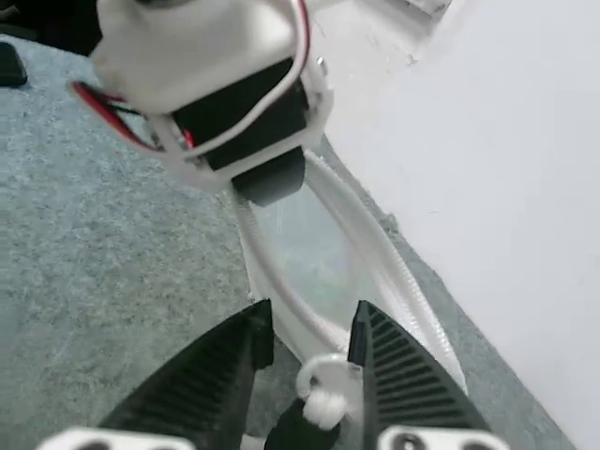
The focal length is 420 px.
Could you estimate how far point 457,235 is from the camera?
517 mm

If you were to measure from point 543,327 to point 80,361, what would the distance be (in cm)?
42.3

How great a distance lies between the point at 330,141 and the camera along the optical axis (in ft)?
2.266

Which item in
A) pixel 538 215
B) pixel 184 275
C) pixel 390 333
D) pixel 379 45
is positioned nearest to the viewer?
pixel 390 333

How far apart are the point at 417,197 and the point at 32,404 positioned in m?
0.470

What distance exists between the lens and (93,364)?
0.774 ft

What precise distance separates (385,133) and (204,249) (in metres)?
0.370

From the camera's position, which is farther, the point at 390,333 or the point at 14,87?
the point at 14,87

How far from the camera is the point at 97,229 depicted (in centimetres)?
30.0

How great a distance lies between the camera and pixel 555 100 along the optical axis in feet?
1.468

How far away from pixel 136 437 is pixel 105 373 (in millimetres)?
190

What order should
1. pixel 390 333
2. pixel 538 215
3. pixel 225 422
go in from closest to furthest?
pixel 225 422, pixel 390 333, pixel 538 215

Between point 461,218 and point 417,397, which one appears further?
point 461,218

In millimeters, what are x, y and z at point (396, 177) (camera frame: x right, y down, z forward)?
(123, -67, 590)

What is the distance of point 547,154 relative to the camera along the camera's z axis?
1.477ft

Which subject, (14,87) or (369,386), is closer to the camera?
(369,386)

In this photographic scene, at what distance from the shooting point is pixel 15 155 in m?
0.313

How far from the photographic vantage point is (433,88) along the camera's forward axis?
55.9cm

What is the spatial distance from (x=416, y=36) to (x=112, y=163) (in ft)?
1.446

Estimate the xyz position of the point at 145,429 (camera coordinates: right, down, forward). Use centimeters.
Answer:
(-2.9, 3.7, 7.7)

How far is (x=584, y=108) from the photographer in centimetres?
42.6

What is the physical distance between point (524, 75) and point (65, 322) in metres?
0.497

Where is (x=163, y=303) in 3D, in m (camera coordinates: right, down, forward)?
(-0.096, 0.052, 0.283)
